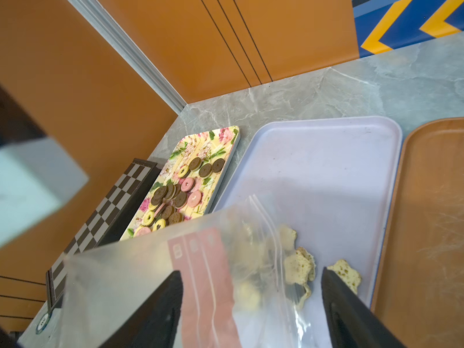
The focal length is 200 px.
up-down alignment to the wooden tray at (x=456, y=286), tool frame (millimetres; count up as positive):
-49
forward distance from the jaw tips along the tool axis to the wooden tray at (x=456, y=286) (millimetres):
32
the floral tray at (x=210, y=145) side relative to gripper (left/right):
left
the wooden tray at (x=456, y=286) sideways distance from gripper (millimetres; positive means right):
151
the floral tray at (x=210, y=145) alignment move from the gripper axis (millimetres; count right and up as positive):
[-99, -65]
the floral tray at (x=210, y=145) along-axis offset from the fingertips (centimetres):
36.0
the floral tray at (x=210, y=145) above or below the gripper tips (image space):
above
